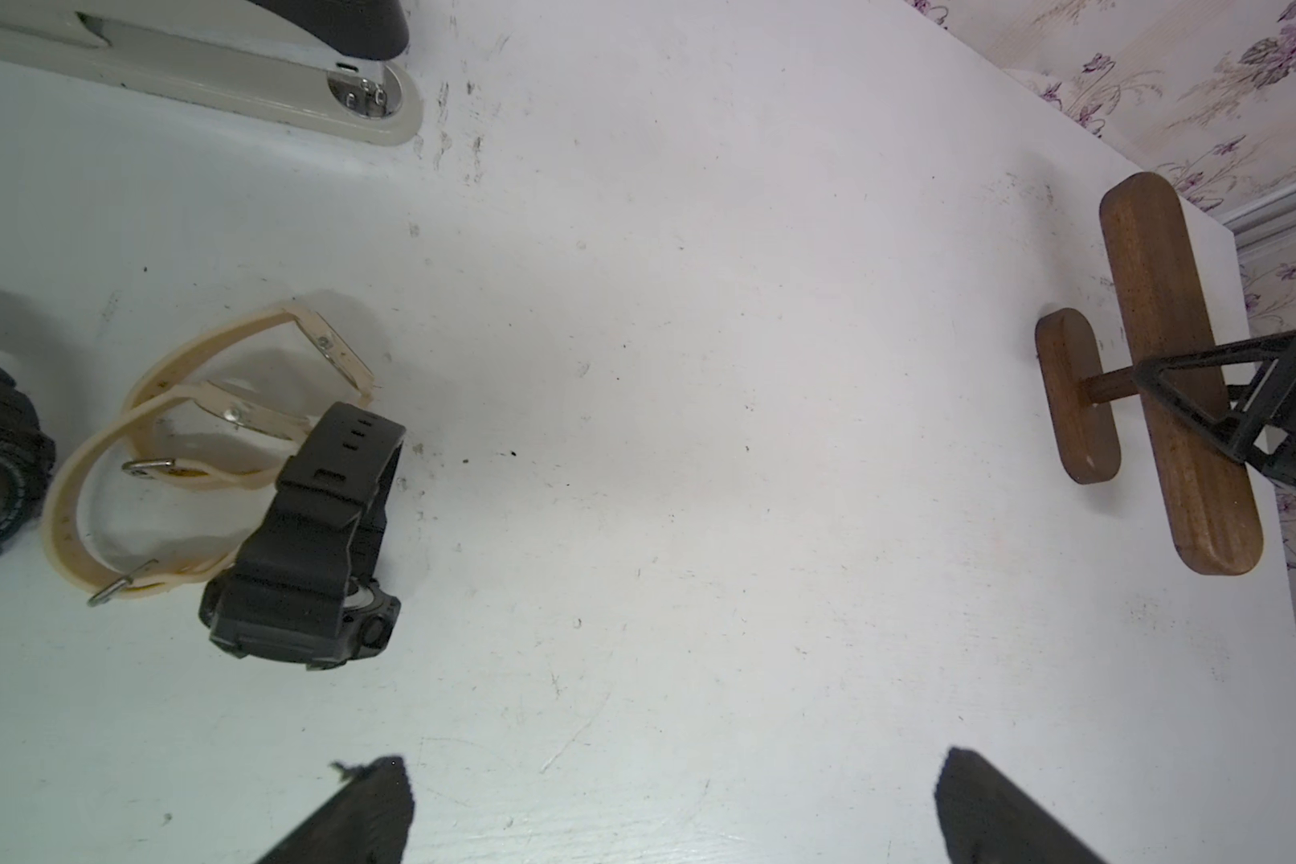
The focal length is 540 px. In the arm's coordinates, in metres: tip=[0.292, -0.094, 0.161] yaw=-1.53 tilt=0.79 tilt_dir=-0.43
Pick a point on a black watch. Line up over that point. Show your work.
Black watch: at (307, 544)
Spot straight below the gripper: (532, 677)
Offset right in the image ≈ -0.075 m
Offset up in the image ≈ 0.044 m
Image right, in the arm's axes = (cos(yaw), sin(yaw)) = (cos(-1.53), sin(-1.53)) = (0.041, -0.999)
Image up, in the arm's axes = (-sin(yaw), cos(yaw)) = (0.999, 0.041)
Move = offset right × image right + offset up × image up = -0.075 × (0.041, -0.999) + 0.044 × (0.999, 0.041) = (0.041, 0.077) m
Goal = tip + move = (0.292, -0.094) + (0.041, 0.077) = (0.333, -0.017) m
Length of the move = √(0.041² + 0.077²) = 0.087 m
Lined up to begin with (within 0.02 m)? 0.087 ≥ 0.02, so no
